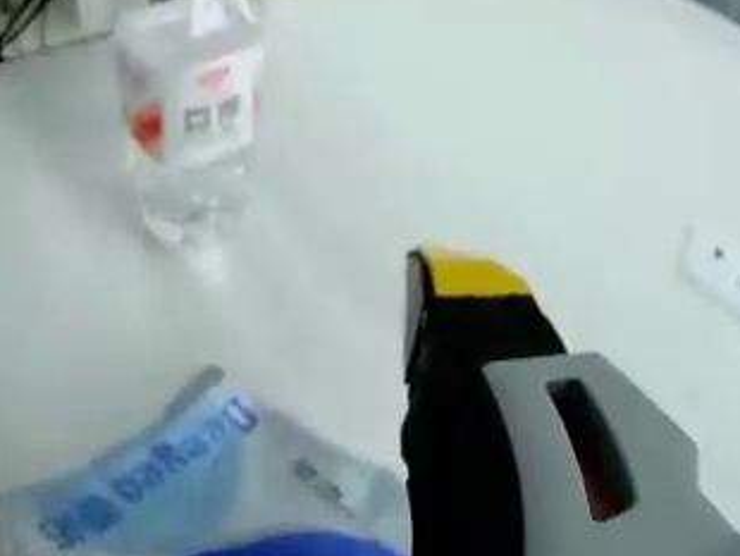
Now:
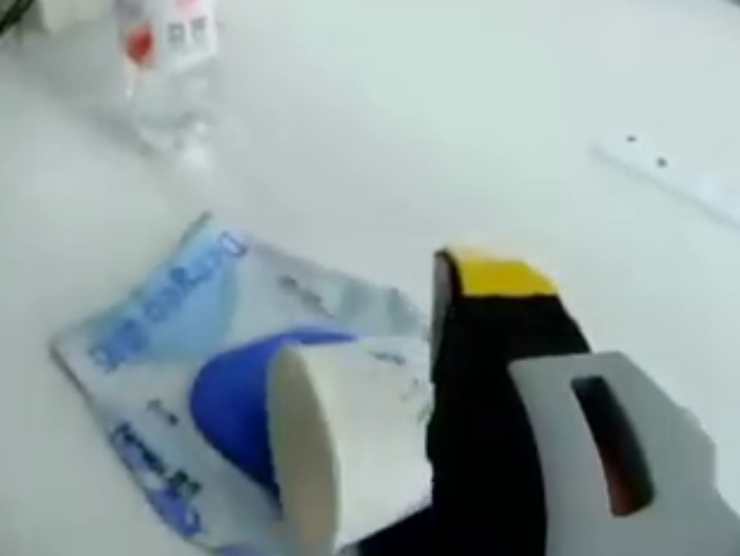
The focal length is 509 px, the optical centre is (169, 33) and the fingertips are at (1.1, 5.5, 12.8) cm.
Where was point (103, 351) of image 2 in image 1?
[56, 526]
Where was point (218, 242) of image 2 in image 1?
[222, 411]
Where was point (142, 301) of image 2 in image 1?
[110, 477]
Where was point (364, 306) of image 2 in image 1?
[394, 506]
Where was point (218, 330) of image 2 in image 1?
[207, 518]
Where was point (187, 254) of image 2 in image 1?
[178, 425]
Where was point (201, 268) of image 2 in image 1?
[195, 443]
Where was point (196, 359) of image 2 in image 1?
[175, 550]
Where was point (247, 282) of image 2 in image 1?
[252, 463]
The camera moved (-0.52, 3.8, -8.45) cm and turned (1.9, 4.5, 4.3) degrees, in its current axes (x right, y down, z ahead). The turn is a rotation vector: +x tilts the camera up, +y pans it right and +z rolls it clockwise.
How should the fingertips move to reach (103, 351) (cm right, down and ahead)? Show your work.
Same point in image 1: (56, 526)
Lens distortion: too large to triangulate
Depth ≈ 18.2 cm
Right of the camera ≈ -2.8 cm
Down from the camera ≈ 13.4 cm
From the fingertips = (right, down, depth) - fingertips = (-2.8, 13.4, 18.2) - (1.1, 5.5, 12.8) = (-3.9, 7.9, 5.4) cm
Between the fingers? no
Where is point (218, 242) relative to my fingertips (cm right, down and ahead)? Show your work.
Same point in image 1: (222, 411)
Lens distortion: too large to triangulate
Depth ≈ 22.1 cm
Right of the camera ≈ 2.3 cm
Down from the camera ≈ 9.7 cm
From the fingertips = (right, down, depth) - fingertips = (2.3, 9.7, 22.1) - (1.1, 5.5, 12.8) = (1.2, 4.2, 9.3) cm
Between the fingers? no
